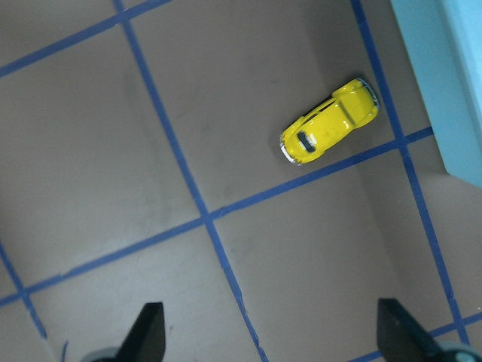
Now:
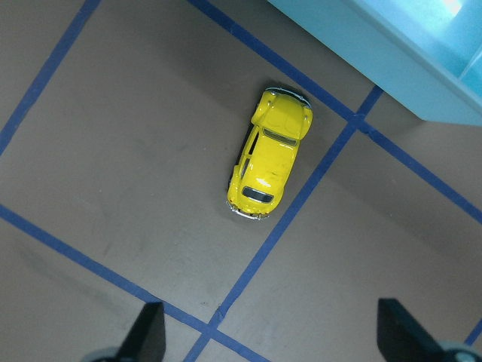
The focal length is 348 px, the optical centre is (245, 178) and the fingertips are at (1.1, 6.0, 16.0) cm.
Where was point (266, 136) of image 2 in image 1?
[338, 107]
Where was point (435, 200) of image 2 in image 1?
[418, 235]
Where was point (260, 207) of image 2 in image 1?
[300, 153]
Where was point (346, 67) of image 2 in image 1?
[419, 101]
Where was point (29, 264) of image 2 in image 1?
[126, 90]
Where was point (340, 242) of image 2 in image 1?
[334, 218]
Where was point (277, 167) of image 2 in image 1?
[332, 130]
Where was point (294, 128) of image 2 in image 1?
[359, 115]
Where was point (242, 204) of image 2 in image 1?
[289, 144]
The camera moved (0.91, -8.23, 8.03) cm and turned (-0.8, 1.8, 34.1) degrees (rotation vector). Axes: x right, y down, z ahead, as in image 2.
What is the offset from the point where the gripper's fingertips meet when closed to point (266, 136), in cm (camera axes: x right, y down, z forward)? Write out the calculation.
Same point in image 1: (338, 107)
Lens distortion: small
Corrected for the turn = (338, 107) rotated by (0.8, -1.8, -34.1) degrees = (270, 66)
Shift in y = 66 - 136 = -70 px
Pixels from centre = 66 - 178 = -112 px
Depth = (focal length * move down - pixels from centre * move ahead) / shift = (348 * (-8.23) - (-112) * 8.03) / (-70) = (-2864.04 - (-899.36)) / (-70) = -1964.68 / (-70) = 28.1 cm
Right of the camera = (x - centre x) * depth / focal length = (266 - 245) * 28.1 / 348 = 1.7 cm
Down from the camera = (y - centre y) * depth / focal length = (136 - 178) * 28.1 / 348 = -3.4 cm
Offset = (right, down, depth) - fingertips = (1.7, -3.4, 28.1) - (1.1, 6.0, 16.0) = (0.6, -9.4, 12.1) cm
Would the fingertips close on that exact spot? no
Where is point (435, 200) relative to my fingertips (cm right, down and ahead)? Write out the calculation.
Same point in image 1: (418, 235)
Lens distortion: small
Corrected for the turn = (418, 235) rotated by (0.8, -1.8, -34.1) degrees = (406, 128)
Shift in y = 128 - 200 = -72 px
Pixels from centre = 128 - 178 = -50 px
Depth = (focal length * move down - pixels from centre * move ahead) / shift = (348 * (-8.23) - (-50) * 8.03) / (-72) = (-2864.04 - (-401.5)) / (-72) = -2462.54 / (-72) = 34.2 cm
Right of the camera = (x - centre x) * depth / focal length = (435 - 245) * 34.2 / 348 = 18.7 cm
Down from the camera = (y - centre y) * depth / focal length = (200 - 178) * 34.2 / 348 = 2.2 cm
Offset = (right, down, depth) - fingertips = (18.7, 2.2, 34.2) - (1.1, 6.0, 16.0) = (17.6, -3.8, 18.2) cm
Would the fingertips close on that exact spot? no
